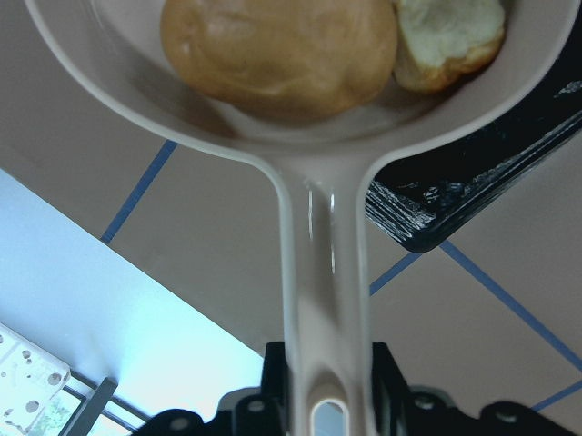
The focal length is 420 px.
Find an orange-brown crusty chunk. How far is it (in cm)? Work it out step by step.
Location: (292, 59)
Edges: (169, 59), (394, 59)
Apparent span = 394 - 169 = 225 px
Physical span ≈ 9.7 cm
Distance from the camera = focal length * physical span / apparent span = 420 * 9.7 / 225 = 18.1 cm
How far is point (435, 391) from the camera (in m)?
0.122
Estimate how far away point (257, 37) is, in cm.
16.6
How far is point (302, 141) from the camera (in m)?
0.190
